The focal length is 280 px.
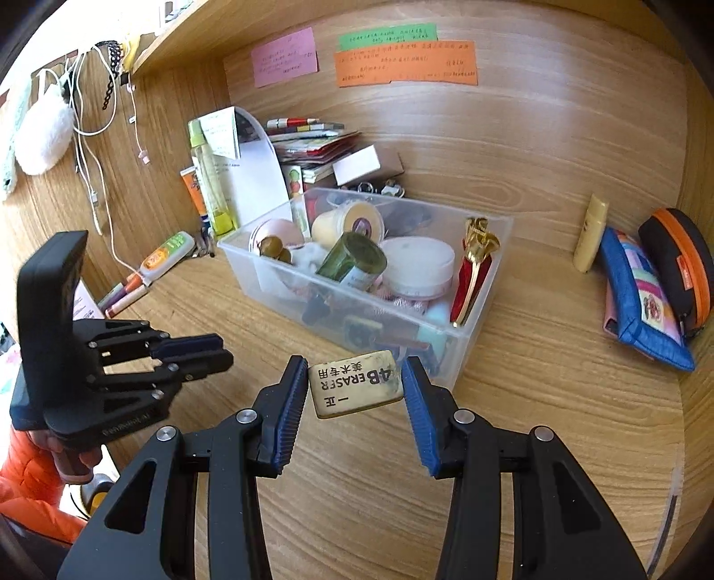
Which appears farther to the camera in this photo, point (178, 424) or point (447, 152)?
point (447, 152)

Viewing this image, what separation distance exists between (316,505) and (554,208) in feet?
1.375

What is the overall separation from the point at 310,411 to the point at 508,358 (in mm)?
169

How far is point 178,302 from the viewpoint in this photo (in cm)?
32.0

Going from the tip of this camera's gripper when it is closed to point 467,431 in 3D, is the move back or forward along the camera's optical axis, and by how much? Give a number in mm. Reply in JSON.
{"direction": "back", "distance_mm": 61}

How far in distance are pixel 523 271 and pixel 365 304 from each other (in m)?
0.233

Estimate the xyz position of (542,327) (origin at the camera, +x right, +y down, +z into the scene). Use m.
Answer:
(0.185, 0.031, 0.222)

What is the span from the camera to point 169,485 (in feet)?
0.144

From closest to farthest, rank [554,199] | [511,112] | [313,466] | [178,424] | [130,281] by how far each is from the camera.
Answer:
1. [313,466]
2. [178,424]
3. [511,112]
4. [554,199]
5. [130,281]

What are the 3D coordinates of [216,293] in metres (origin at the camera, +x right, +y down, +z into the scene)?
(-0.176, -0.003, 0.325)

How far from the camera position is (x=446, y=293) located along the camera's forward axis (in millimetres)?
232

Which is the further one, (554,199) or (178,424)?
(554,199)

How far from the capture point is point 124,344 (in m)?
0.150

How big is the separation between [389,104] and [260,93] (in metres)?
0.261

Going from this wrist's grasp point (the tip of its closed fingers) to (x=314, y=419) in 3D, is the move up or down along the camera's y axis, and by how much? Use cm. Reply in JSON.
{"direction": "down", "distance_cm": 5.5}

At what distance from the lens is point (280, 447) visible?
6.8 cm

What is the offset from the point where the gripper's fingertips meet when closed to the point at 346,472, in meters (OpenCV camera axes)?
(-0.006, 0.079, 0.025)

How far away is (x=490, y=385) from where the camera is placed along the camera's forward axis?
0.620 feet

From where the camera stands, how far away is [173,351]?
166 millimetres

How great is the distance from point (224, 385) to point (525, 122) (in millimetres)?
445

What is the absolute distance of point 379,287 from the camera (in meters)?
0.242

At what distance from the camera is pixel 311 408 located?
196 millimetres

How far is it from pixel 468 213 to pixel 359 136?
0.776ft

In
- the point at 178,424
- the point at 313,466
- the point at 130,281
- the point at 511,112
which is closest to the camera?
the point at 313,466

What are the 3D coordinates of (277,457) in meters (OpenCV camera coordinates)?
(-0.020, 0.044, 0.064)

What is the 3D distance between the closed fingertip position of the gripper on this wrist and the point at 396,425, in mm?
79

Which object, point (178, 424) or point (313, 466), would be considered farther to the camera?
point (178, 424)
